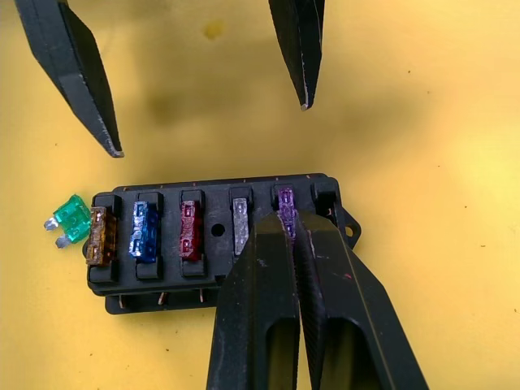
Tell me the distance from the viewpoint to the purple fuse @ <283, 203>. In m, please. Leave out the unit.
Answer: 0.108
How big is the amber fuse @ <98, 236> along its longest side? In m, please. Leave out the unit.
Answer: 0.019
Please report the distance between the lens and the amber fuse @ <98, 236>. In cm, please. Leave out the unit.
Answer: 10.2
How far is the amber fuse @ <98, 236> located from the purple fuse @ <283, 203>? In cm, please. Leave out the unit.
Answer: 6.1
